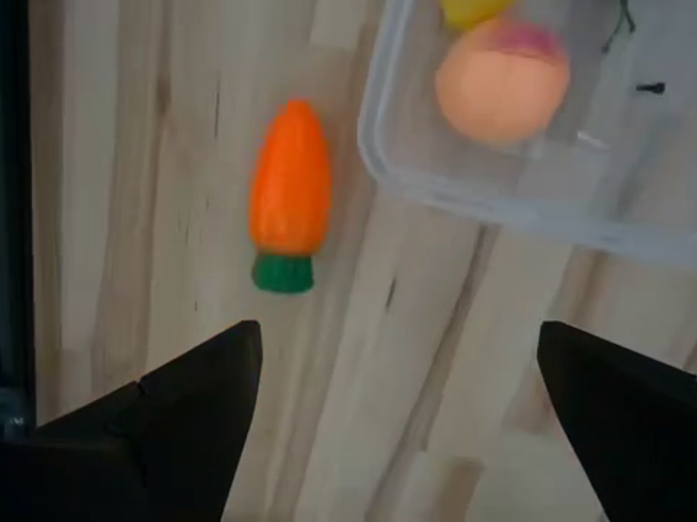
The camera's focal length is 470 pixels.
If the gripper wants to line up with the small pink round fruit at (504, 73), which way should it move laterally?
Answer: Right.
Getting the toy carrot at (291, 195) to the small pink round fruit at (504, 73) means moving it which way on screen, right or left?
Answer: Right.
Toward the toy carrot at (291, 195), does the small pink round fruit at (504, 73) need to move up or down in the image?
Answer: Down.
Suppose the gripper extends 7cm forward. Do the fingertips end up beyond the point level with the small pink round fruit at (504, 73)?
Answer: No.
